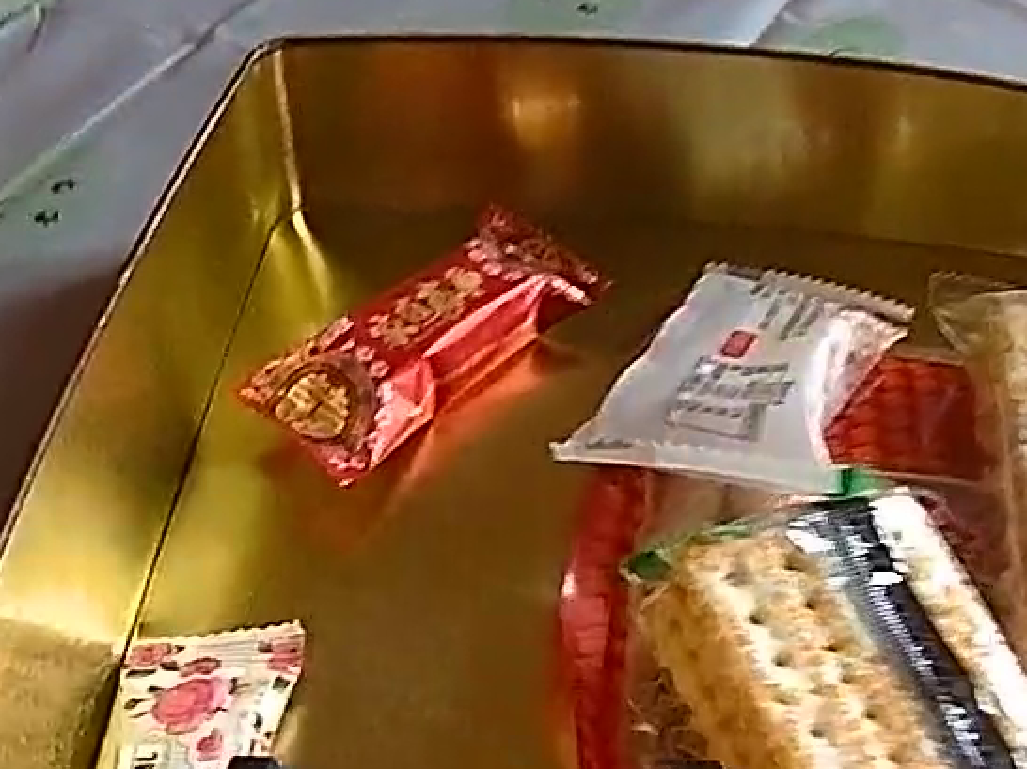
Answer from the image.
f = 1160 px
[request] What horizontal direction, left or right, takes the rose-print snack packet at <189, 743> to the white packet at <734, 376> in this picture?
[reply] Right.
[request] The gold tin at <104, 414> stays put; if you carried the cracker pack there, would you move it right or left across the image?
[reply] Left.
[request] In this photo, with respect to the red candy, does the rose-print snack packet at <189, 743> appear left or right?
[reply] Left.
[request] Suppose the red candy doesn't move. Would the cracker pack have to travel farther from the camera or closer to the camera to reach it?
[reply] Farther.
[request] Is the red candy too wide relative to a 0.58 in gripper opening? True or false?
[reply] True.
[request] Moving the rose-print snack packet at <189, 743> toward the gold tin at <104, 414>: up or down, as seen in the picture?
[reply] Up.
